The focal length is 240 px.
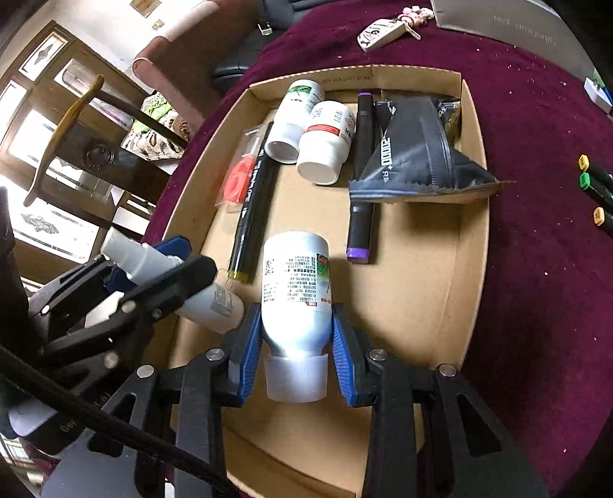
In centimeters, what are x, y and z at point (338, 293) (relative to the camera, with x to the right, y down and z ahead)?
(2.5, 2.4, 13.4)

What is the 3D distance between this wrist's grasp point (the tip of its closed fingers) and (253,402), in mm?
71

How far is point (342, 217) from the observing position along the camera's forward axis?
0.480 ft

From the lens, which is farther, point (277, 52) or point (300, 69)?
point (277, 52)

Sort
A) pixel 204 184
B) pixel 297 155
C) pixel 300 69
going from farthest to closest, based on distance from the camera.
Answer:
1. pixel 300 69
2. pixel 204 184
3. pixel 297 155

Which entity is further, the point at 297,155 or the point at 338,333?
the point at 297,155

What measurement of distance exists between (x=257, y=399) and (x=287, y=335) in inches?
2.99

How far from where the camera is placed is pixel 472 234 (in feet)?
0.303

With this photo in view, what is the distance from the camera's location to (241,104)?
0.196 m

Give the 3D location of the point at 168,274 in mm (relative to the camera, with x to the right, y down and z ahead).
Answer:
(-59, 10, 99)

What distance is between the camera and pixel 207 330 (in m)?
0.167

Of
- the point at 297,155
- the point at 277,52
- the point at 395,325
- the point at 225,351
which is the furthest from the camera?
the point at 277,52

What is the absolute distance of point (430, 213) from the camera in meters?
0.123

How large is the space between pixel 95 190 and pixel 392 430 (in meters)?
2.914

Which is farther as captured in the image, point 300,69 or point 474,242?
point 300,69

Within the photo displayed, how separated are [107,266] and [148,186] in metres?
0.681

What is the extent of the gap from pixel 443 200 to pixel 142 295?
13.9 centimetres

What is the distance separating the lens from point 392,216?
133 mm

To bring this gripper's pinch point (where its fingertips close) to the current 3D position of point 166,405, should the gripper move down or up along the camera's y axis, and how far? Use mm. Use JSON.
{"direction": "down", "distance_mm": 18}

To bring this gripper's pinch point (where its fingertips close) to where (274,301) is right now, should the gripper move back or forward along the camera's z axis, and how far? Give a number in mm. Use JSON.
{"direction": "back", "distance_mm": 26}

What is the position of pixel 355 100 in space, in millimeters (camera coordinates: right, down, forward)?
(54, -133, 173)

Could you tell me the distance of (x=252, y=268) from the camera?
15.9 cm

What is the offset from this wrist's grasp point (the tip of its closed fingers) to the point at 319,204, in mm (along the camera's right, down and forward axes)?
(16, -68, 27)

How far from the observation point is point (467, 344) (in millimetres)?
71

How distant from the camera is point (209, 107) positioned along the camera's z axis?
103.1 centimetres

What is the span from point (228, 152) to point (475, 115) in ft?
0.659

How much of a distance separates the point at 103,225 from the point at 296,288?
2.379 feet
